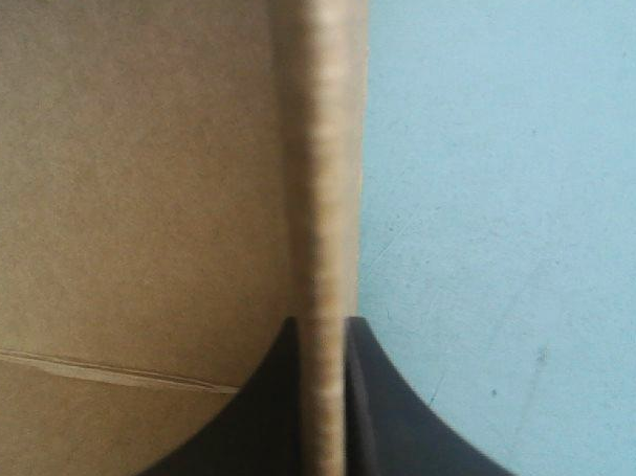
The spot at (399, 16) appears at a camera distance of 36.2 cm.
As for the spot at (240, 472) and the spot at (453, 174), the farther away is the spot at (453, 174).
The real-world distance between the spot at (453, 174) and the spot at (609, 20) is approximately 16.0 cm.
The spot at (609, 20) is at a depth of 36.0 cm.
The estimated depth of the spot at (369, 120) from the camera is 34.9 cm.
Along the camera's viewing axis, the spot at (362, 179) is 34.1 cm out.
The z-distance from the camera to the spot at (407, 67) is 35.5 cm.
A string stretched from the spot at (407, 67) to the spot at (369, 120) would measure 4.7 cm.
